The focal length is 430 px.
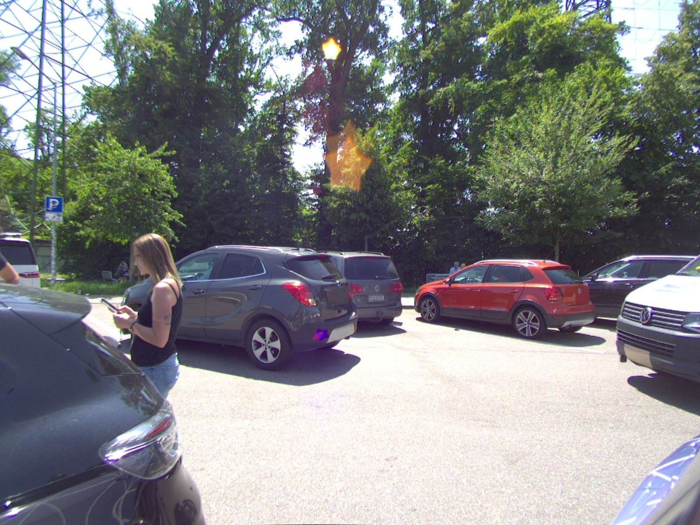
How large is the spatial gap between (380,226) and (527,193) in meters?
6.81

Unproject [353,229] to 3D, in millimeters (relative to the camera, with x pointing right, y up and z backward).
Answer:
(120, 1369, -18804)

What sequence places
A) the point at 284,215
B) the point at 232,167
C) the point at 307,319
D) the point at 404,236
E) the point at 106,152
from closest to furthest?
the point at 307,319
the point at 106,152
the point at 404,236
the point at 284,215
the point at 232,167

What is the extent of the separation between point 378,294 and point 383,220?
9.56 meters

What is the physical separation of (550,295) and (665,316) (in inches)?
125

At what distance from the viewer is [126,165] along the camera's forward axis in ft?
56.0

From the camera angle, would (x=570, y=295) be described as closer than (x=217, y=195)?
Yes

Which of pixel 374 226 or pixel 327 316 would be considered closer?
pixel 327 316

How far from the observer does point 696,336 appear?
4666 mm

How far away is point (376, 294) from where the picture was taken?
29.8 ft

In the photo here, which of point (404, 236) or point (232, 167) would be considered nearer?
point (404, 236)

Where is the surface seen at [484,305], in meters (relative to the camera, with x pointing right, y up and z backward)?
(2.80, -0.86, -9.37)

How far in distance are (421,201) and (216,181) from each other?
551 inches

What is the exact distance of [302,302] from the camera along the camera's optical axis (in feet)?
18.5

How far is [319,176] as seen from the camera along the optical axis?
93.1 feet

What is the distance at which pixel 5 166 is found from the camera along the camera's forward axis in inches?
1887

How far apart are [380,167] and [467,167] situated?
852 centimetres

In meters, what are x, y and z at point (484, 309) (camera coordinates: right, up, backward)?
(2.79, -0.95, -9.37)

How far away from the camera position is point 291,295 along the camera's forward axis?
18.6ft

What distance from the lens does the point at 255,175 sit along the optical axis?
92.5ft

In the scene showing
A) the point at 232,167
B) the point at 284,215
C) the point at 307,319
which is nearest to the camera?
the point at 307,319

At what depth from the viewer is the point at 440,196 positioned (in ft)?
83.6

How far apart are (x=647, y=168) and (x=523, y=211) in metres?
8.47
